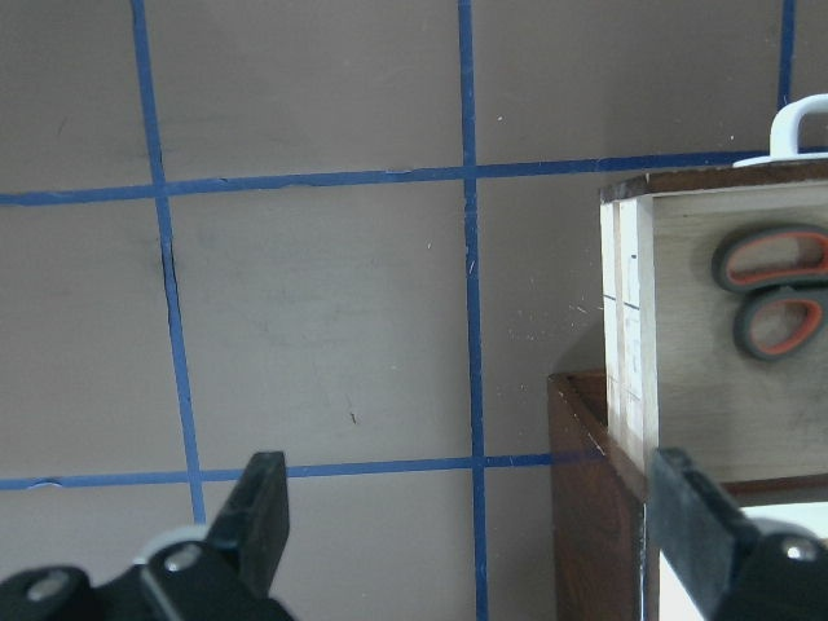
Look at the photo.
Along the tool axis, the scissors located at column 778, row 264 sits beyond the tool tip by 21.1cm.
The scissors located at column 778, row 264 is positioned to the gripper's right.
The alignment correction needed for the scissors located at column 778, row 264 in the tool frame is 19.3cm right and 2.3cm up.
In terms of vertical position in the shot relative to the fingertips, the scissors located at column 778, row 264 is further up.
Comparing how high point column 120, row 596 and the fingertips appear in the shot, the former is lower.
